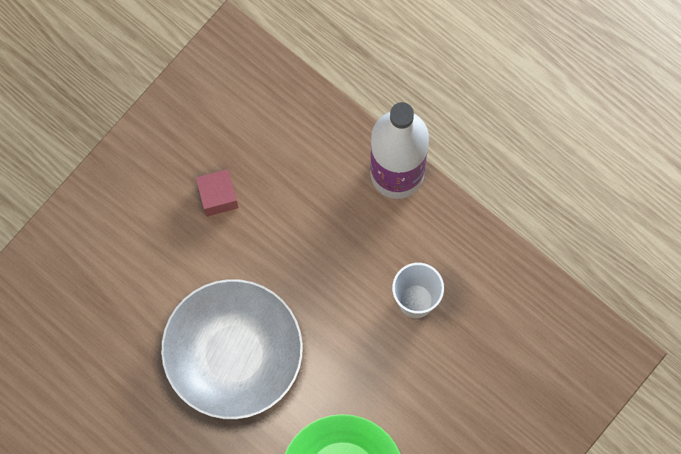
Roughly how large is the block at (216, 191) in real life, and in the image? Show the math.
Actual span ≈ 5.7 cm
Edges: (212, 173), (222, 212)
Apparent span = √((222 − 212)² + (212 − 173)²) = 40 px
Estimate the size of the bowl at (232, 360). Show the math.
Actual span ≈ 19.0 cm
Edges: (232, 279), (232, 418)
Apparent span = 418 − 279 = 139 px
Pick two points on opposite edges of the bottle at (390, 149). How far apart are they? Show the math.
Actual span ≈ 7.3 cm
Edges: (371, 149), (427, 151)
Apparent span = √((427 − 371)² + (151 − 149)²) = 56 px
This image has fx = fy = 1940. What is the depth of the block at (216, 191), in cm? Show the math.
Depth = focal length × actual span ÷ apparent span = 1940 × 5.7 ÷ 40 = 276.4 cm
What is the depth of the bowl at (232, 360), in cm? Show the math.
Depth = focal length × actual span ÷ apparent span = 1940 × 19.0 ÷ 139 = 265.2 cm
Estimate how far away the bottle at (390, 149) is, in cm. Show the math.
Depth = focal length × actual span ÷ apparent span = 1940 × 7.3 ÷ 56 = 252.9 cm
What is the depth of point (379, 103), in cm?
349.6
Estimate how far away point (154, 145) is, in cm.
273.9
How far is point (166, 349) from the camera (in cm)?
263.2
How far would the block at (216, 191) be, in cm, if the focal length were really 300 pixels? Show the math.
Depth = focal length × actual span ÷ apparent span = 300 × 5.7 ÷ 40 = 42.8 cm
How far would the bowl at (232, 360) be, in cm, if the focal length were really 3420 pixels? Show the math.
Depth = focal length × actual span ÷ apparent span = 3420 × 19.0 ÷ 139 = 467.5 cm
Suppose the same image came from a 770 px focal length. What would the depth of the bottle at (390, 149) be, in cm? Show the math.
Depth = focal length × actual span ÷ apparent span = 770 × 7.3 ÷ 56 = 100.4 cm
